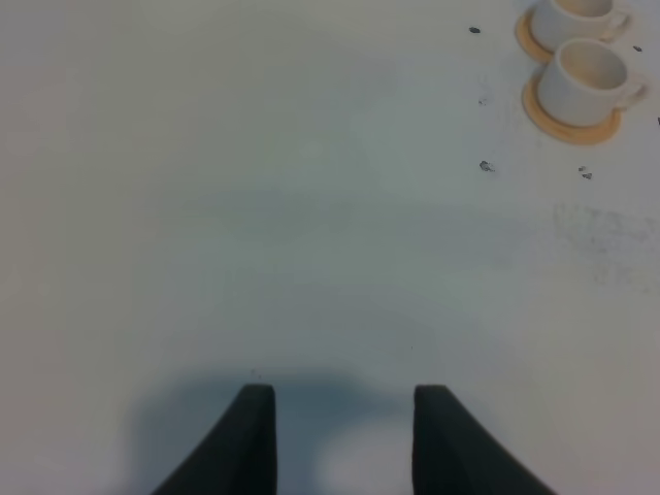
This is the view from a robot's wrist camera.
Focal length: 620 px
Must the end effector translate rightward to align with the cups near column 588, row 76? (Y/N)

Y.

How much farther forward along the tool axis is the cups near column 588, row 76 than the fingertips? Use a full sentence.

Along the tool axis, the cups near column 588, row 76 sits beyond the tool tip by 36.7cm.

